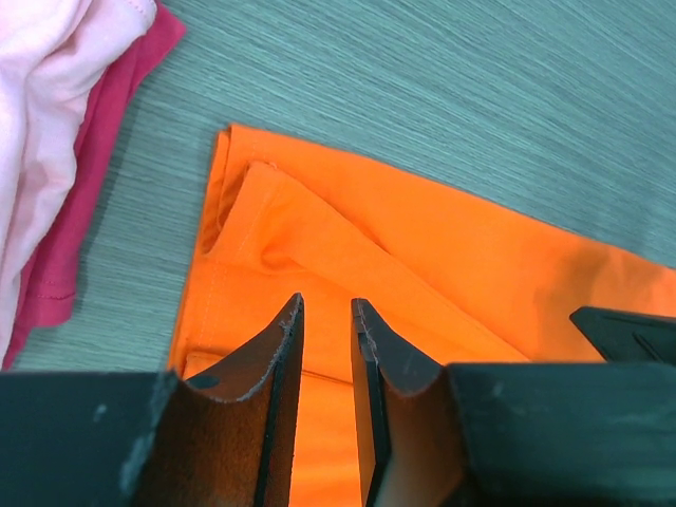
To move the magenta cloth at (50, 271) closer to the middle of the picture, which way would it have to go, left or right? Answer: right
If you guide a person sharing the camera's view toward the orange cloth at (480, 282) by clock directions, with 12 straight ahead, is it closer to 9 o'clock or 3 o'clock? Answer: 3 o'clock
